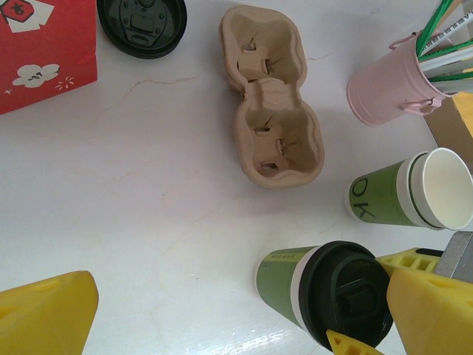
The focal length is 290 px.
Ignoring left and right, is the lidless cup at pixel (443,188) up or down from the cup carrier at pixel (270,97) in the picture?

down

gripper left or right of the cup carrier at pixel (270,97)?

left

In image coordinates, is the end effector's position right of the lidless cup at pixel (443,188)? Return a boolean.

false

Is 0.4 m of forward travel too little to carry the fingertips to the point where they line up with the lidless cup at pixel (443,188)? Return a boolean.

false

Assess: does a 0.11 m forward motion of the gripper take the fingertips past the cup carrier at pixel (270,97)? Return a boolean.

false

